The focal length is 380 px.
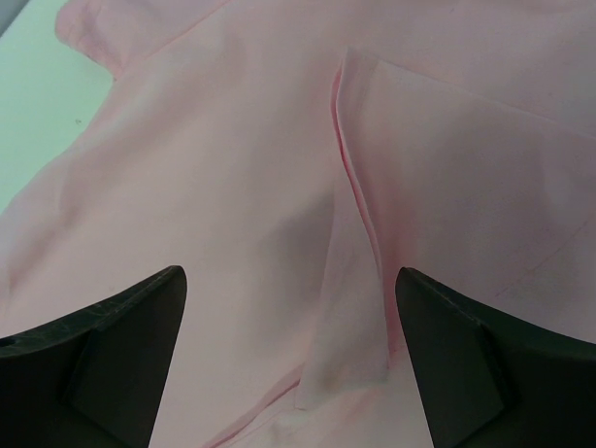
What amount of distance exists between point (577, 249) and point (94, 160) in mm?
262

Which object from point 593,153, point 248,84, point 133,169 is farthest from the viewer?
point 133,169

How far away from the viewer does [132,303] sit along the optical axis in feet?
0.339

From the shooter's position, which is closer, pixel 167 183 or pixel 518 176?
pixel 518 176

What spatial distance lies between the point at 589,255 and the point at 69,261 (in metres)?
0.284

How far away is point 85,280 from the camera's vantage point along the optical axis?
239mm

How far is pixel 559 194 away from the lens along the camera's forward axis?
0.166m

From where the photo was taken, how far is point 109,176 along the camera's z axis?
0.764ft

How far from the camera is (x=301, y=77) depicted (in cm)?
19.8

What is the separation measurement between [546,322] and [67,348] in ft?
0.595

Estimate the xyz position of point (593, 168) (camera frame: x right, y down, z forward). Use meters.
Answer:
(0.125, -0.023, 0.162)

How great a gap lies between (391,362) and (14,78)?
11.84 inches

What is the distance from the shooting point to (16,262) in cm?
25.6

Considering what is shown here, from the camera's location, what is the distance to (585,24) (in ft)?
0.535

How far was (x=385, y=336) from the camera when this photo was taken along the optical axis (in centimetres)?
18.7

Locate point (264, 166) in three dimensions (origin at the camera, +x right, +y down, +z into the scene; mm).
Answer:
(-18, -31, 204)

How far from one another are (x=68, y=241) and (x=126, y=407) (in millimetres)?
182

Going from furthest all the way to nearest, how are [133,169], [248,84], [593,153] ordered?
[133,169] > [248,84] > [593,153]

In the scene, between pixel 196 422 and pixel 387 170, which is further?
pixel 196 422

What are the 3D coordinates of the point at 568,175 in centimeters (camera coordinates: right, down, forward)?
(11.6, -2.1, 16.5)

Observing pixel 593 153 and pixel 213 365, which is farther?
pixel 213 365

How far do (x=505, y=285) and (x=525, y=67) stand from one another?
9.7 cm

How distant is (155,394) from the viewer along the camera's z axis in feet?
0.391
